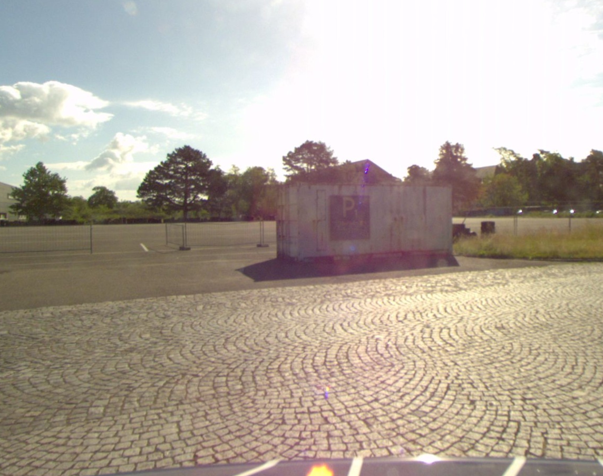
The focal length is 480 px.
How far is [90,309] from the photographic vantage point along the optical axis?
9.72m

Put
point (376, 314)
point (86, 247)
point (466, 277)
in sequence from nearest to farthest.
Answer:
point (376, 314), point (466, 277), point (86, 247)

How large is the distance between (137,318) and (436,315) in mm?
5070

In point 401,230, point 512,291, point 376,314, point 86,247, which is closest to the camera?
point 376,314

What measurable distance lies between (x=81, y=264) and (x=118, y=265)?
1483 mm

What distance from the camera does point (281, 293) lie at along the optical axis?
1083 cm

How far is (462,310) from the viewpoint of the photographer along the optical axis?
8.23 meters

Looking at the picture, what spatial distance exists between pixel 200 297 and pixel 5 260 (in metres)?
12.4

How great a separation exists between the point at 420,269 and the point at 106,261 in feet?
36.9

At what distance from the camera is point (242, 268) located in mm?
15420

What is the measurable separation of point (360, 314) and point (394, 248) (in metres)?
8.70

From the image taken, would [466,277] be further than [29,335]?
Yes

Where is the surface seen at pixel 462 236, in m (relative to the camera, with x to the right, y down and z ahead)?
(7.16, -0.07, 20.32)

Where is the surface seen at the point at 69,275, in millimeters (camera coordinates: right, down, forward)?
(-6547, 1040, 14890)

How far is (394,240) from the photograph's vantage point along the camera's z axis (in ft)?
54.4

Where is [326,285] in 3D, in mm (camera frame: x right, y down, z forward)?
(688, 1128, 11712)

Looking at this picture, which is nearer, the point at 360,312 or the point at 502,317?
the point at 502,317

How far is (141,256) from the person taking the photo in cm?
1994

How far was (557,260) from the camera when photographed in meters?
14.9

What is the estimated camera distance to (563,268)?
1398 cm

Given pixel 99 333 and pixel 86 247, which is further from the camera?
pixel 86 247

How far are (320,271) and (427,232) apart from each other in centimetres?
509

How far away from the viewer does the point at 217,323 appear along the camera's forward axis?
791 centimetres
